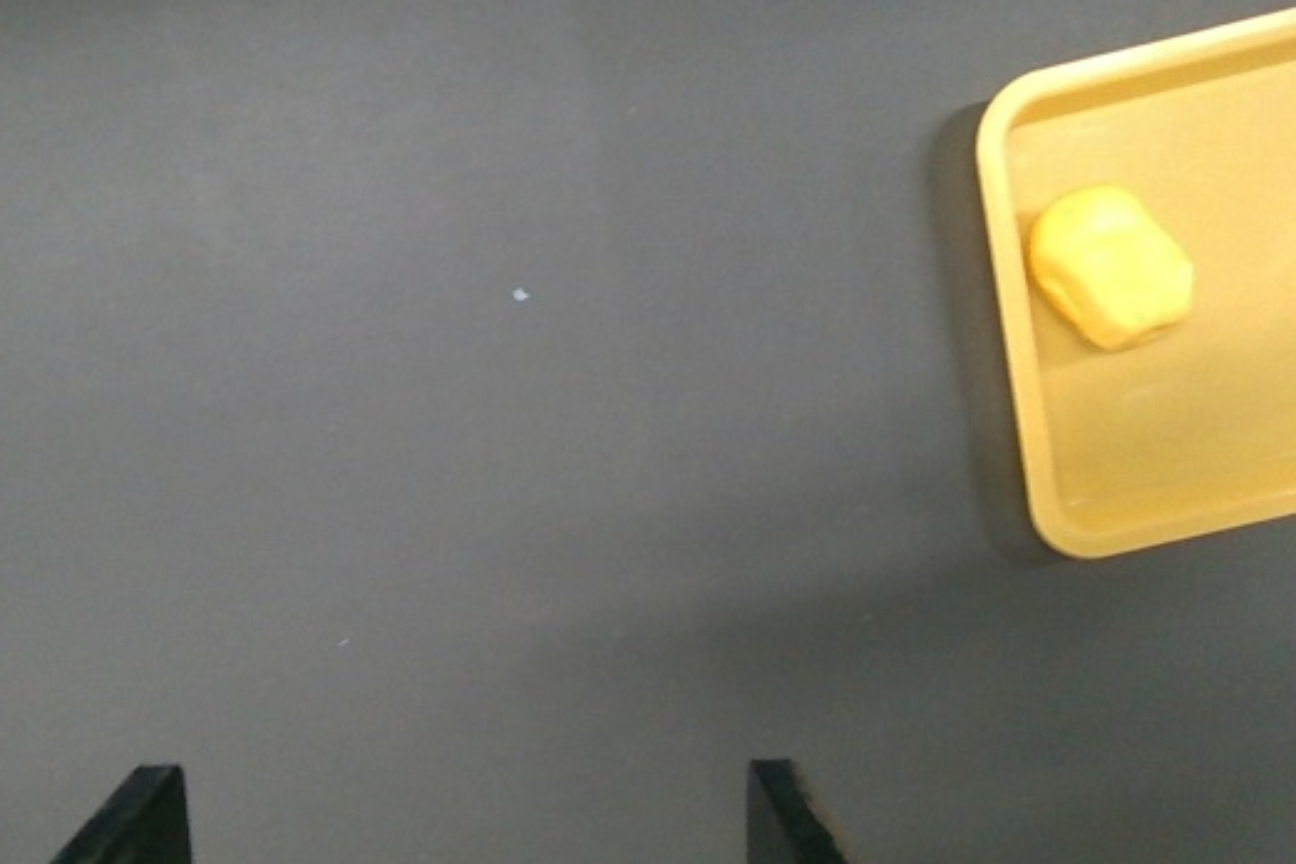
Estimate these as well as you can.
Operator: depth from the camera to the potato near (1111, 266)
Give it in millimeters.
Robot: approximately 490mm
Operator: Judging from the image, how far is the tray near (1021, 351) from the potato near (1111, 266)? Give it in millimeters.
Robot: approximately 58mm
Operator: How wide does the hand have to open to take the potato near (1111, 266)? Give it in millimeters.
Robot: approximately 84mm
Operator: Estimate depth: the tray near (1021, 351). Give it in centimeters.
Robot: approximately 51.3cm
